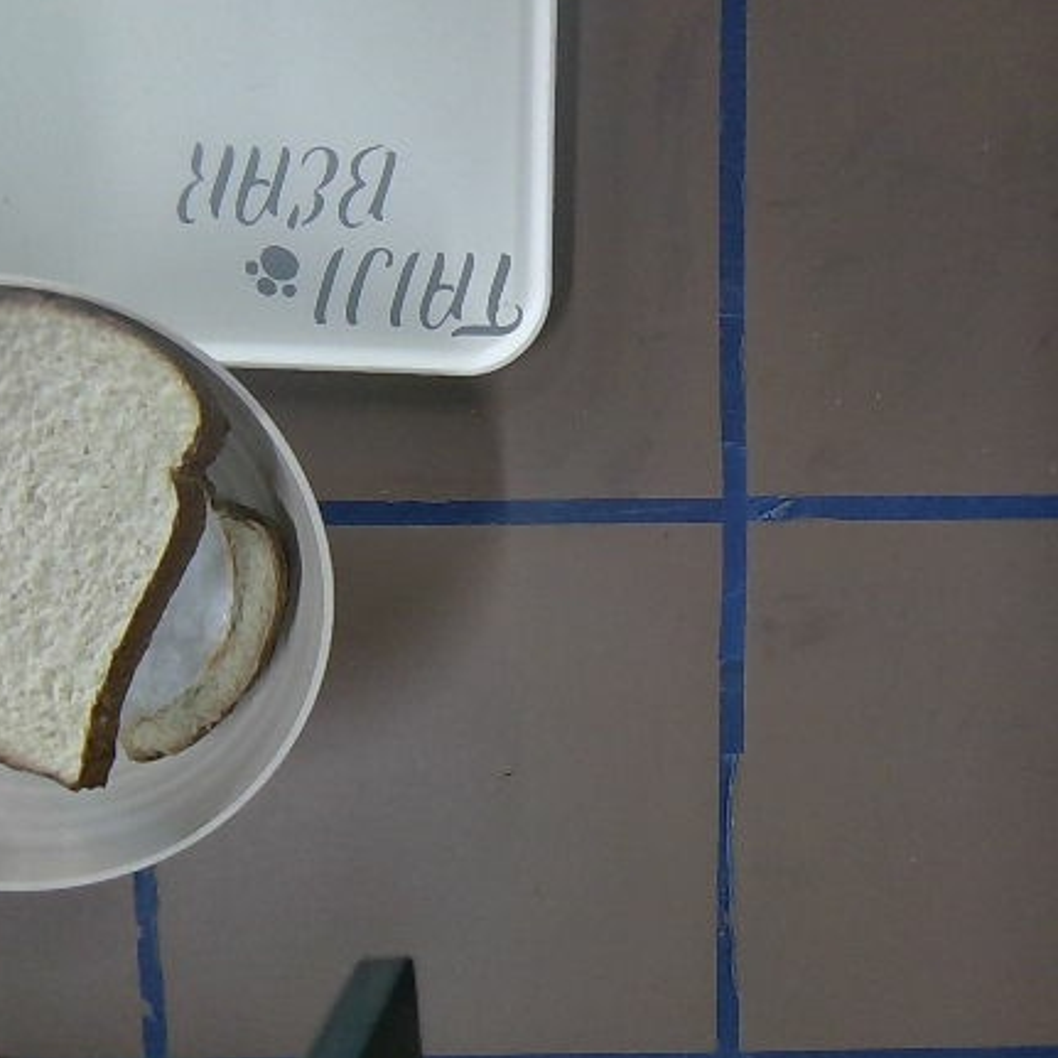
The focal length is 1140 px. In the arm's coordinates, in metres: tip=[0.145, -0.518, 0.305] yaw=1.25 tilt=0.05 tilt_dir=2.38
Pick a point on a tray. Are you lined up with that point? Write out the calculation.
Tray: pixel (300, 173)
Where the gripper would land: (689, 660)
Gap right in the picture ≈ -0.146 m
Gap up in the picture ≈ 0.194 m
Picture right, in the arm's axes = (cos(yaw), sin(yaw)) = (cos(1.25), sin(1.25)) = (0.315, 0.949)
Picture up, in the arm's axes = (-sin(yaw), cos(yaw)) = (-0.949, 0.315)
Move = gap right × picture right + gap up × picture up = -0.146 × (0.315, 0.949) + 0.194 × (-0.949, 0.315) = (-0.230, -0.077) m
Target = tip + move = (0.145, -0.518) + (-0.230, -0.077) = (-0.085, -0.595) m
Length of the move = √((-0.230)² + (-0.077)²) = 0.243 m
Lined up (within 0.02 m)? 0.243 ≥ 0.02, so no
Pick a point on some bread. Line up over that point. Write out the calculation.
Bread: pixel (55, 433)
Where the gripper would land: (689, 660)
Gap right in the picture ≈ -0.188 m
Gap up in the picture ≈ 0.089 m
Picture right, in the arm's axes = (cos(yaw), sin(yaw)) = (cos(1.25), sin(1.25)) = (0.315, 0.949)
Picture up, in the arm's axes = (-sin(yaw), cos(yaw)) = (-0.949, 0.315)
Move = gap right × picture right + gap up × picture up = -0.188 × (0.315, 0.949) + 0.089 × (-0.949, 0.315) = (-0.144, -0.150) m
Target = tip + move = (0.145, -0.518) + (-0.144, -0.150) = (0.001, -0.668) m
Length of the move = √((-0.144)² + (-0.150)²) = 0.208 m
Lined up before the move (within 0.02 m)? 0.208 ≥ 0.02, so no
